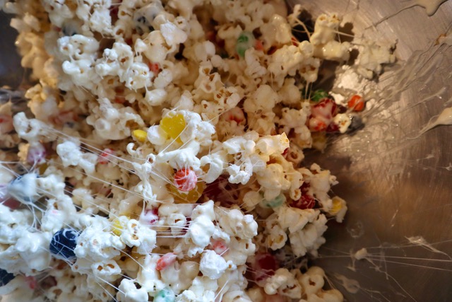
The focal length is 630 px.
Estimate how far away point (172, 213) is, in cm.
35.2
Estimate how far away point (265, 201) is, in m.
0.372
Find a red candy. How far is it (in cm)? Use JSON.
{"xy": [322, 114], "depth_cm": 38.7}
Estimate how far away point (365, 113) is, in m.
0.389
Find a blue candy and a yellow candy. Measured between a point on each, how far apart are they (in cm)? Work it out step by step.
Blue candy: at (64, 244), depth ≈ 35.1 cm
Yellow candy: at (186, 195), depth ≈ 36.1 cm
Offset in the image plane ≈ 7.2 cm
Depth offset = 36.1 - 35.1 = 1.0 cm
Distance = sqrt(offset in the image plane^2 + depth offset^2) = sqrt(7.2^2 + 1.0^2) = 7.3 cm
